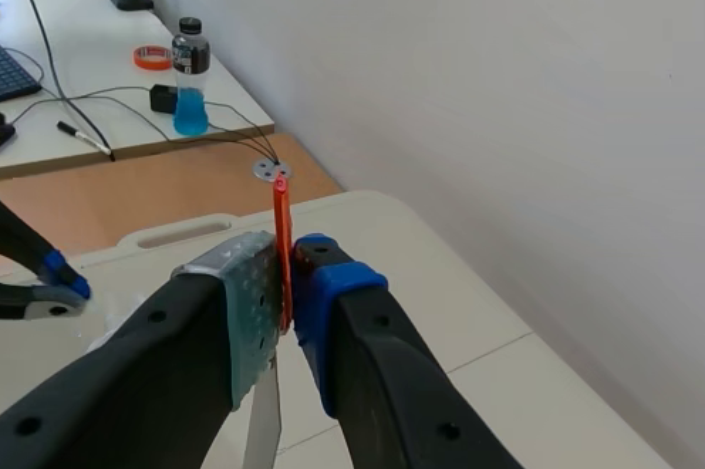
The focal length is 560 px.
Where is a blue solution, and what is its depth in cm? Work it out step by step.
Position in the image: (191, 118)
Edges: (191, 88), (191, 135)
Span in the image = 135 - 88 = 47 px
Actual span ≈ 9.2 cm
Distance = focal length · actual span / span in the image = 560 · 9.2 / 47 = 109.6 cm
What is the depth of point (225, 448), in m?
0.44
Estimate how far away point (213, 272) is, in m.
0.10
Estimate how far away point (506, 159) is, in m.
0.75
